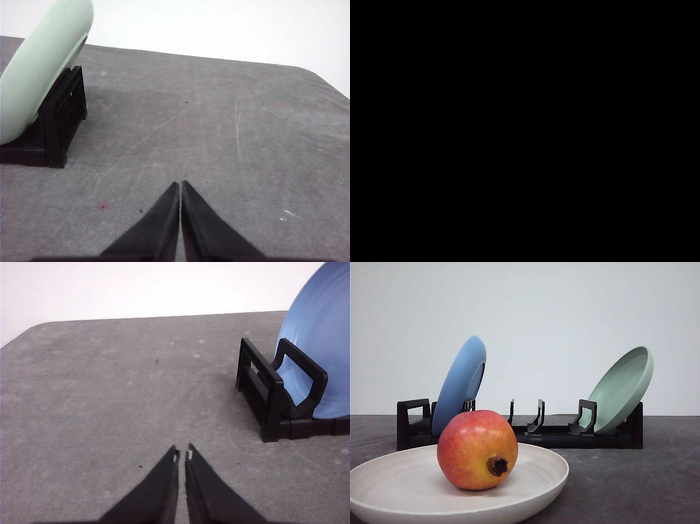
Prompt: Who's closer to the camera, the spot at pixel (219,430) or the spot at pixel (79,484)?
A: the spot at pixel (79,484)
B: the spot at pixel (219,430)
Response: A: the spot at pixel (79,484)

Prompt: What's the depth of the blue plate at pixel (322,344) in this frame?
A: 0.182 metres
B: 1.023 metres
C: 0.324 metres
D: 0.575 metres
Response: C: 0.324 metres

Prompt: Depth check: which is nearer the camera, the spot at pixel (41,325) or the spot at pixel (210,477)?
A: the spot at pixel (210,477)
B: the spot at pixel (41,325)
Response: A: the spot at pixel (210,477)

Prompt: Out of the spot at pixel (86,299) and the spot at pixel (332,433), which one is the farther away?
A: the spot at pixel (86,299)
B: the spot at pixel (332,433)
Response: A: the spot at pixel (86,299)

Prompt: what is distance of the spot at pixel (327,461) to the camera
A: 0.257 metres
B: 0.128 metres
Response: A: 0.257 metres

Prompt: If you measured straight from the spot at pixel (327,461) to the blue plate at pixel (322,344) with a ruler, what would you get?
A: 0.153 metres
B: 0.229 metres
Response: A: 0.153 metres

